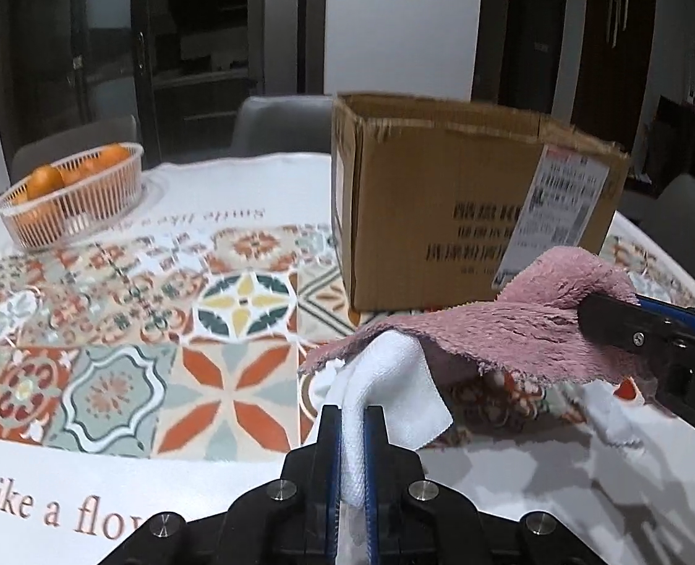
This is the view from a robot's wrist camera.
closer to viewer pixel 201,114 vs pixel 324,481 ... pixel 324,481
estimated depth of pixel 218,8 (cm) ... 265.4
viewer distance to pixel 147,263 (cm) ... 35.9
nearest pick (pixel 310,465, pixel 227,218) ... pixel 310,465
pixel 647,176 depth estimate (cm) ... 205.3
